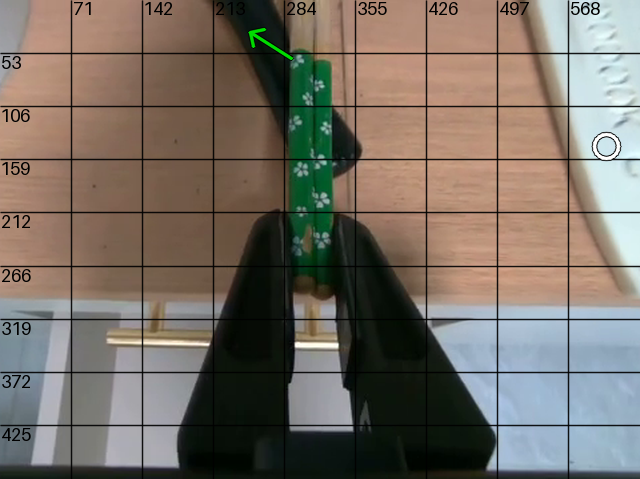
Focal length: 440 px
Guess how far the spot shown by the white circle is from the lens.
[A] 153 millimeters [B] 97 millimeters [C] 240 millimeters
[A] 153 millimeters
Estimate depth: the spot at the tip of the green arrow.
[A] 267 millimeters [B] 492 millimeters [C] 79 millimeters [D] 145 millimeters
[D] 145 millimeters
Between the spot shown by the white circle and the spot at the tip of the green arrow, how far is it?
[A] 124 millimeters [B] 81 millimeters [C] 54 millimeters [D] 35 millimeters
[A] 124 millimeters
